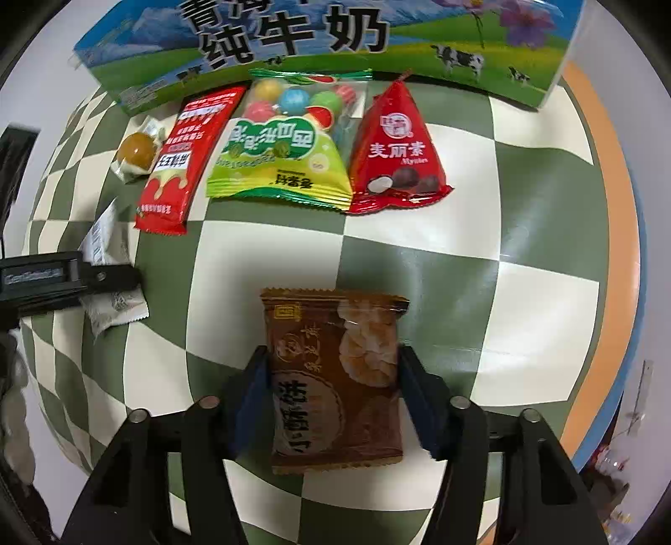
closest between the brown biscuit packet at x=336, y=377 and the spot at pixel x=350, y=247	The brown biscuit packet at x=336, y=377.
the red pyramid pouch at x=399, y=155 ↔ the spot at pixel x=310, y=147 distance	4.2 cm.
lens-to-red pyramid pouch at x=399, y=155 distance	10.3 cm.
estimated depth of the spot at pixel x=480, y=428	6.1 cm.
straight-line distance the brown biscuit packet at x=336, y=377 to the spot at pixel x=119, y=191	24.2 cm.
the spot at pixel x=119, y=191 camera depth	16.7 cm.
depth at the spot at pixel x=284, y=175	12.0 cm.
